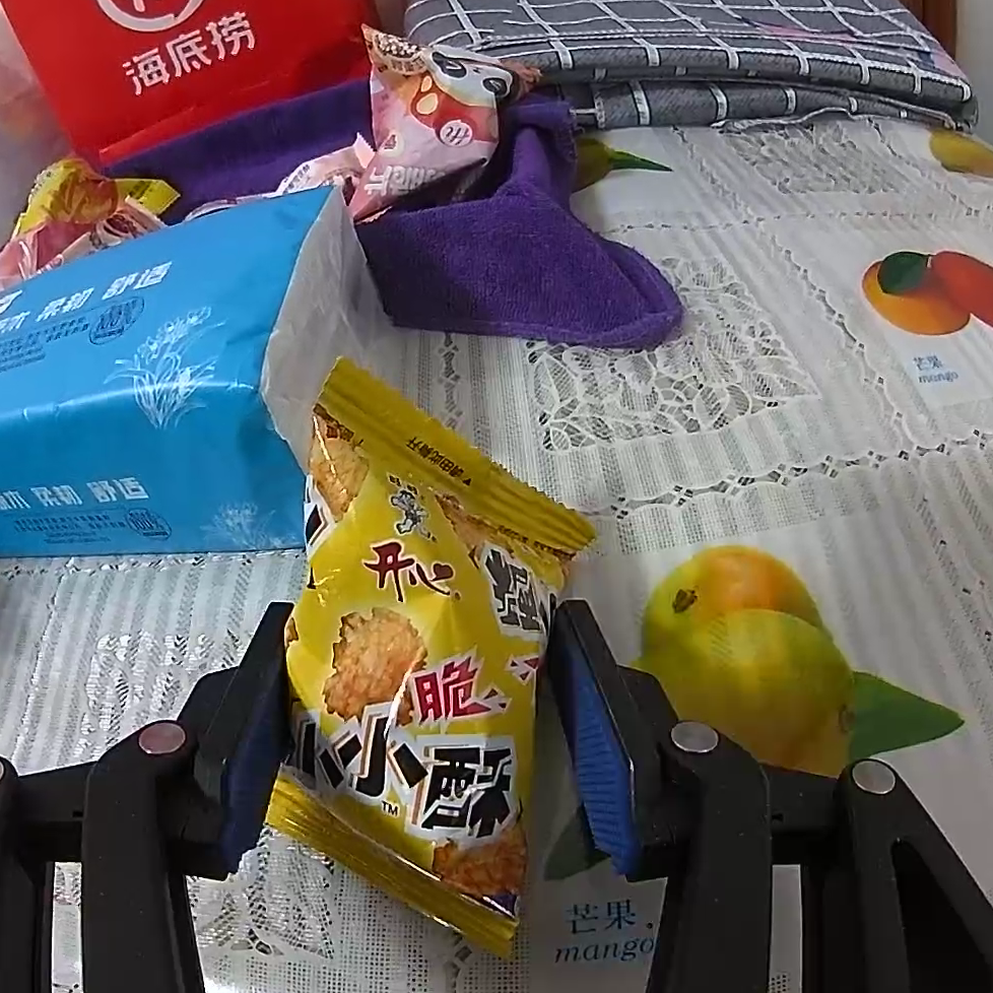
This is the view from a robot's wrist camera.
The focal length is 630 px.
With respect to the camera, is the grey checked cloth located at (712, 12) moved farther or closer when it's brought to the yellow crisp-snack packet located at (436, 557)?
Closer
Is the yellow crisp-snack packet too wide for the jaws at an opening of 0.03 m? True or false?
True
Direction in the image for moving the grey checked cloth located at (712, 12) to the yellow crisp-snack packet? Answer up or down.
Down
